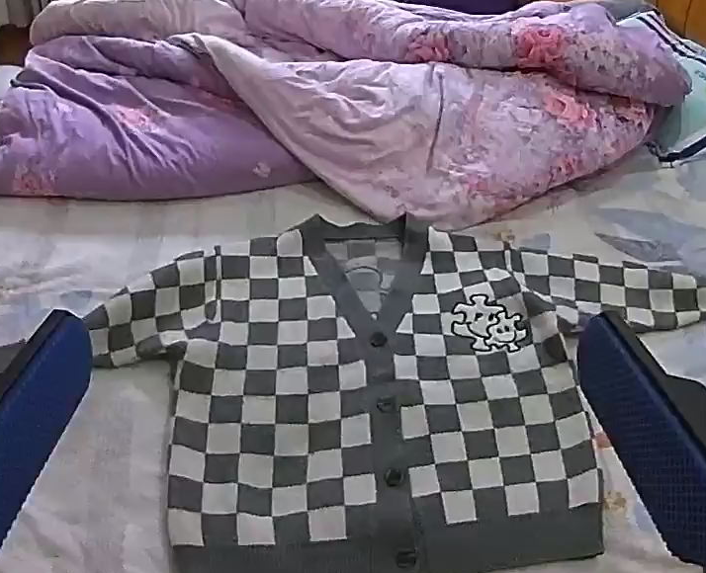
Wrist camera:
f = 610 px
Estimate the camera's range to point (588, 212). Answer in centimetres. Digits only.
113.2
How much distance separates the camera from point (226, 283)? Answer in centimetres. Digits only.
100.7
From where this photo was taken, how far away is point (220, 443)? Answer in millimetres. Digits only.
802
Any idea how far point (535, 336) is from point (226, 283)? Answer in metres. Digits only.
0.507
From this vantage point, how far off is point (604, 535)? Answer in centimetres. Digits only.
68.2
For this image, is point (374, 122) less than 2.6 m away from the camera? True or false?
true
